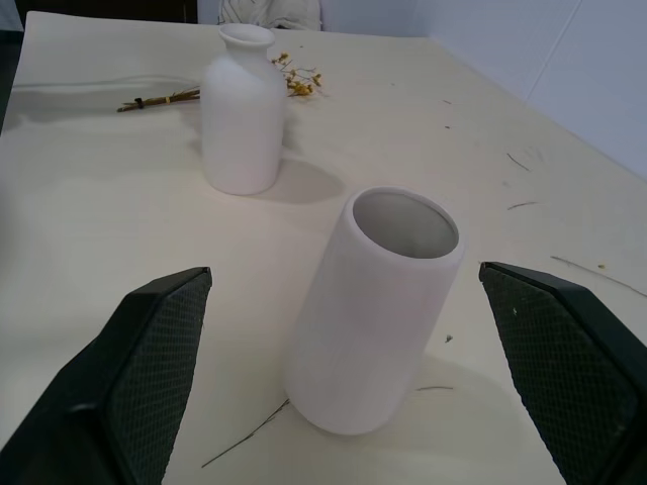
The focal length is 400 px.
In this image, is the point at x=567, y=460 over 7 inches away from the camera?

no

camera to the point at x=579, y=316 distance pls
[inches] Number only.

2.7

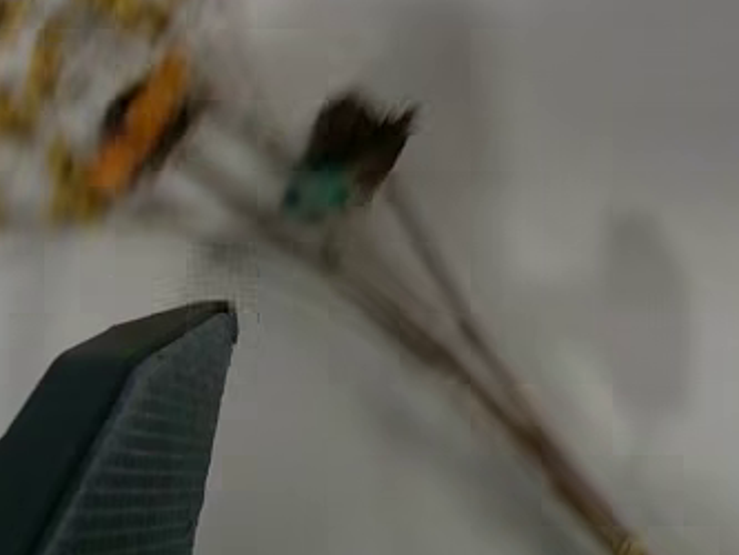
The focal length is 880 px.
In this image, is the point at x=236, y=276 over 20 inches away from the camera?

no

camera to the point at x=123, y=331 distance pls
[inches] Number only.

3.5

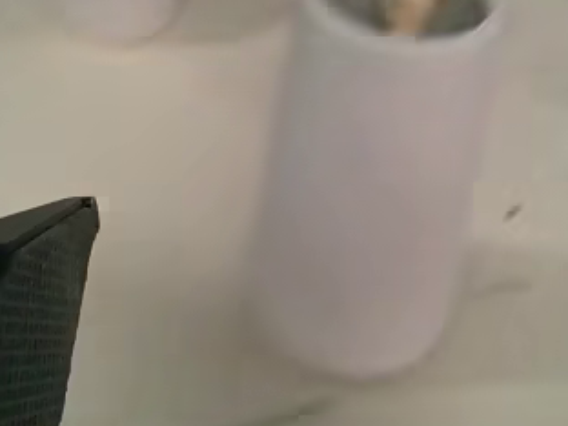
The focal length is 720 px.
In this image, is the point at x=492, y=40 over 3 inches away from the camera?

yes

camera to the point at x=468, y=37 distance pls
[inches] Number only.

7.3

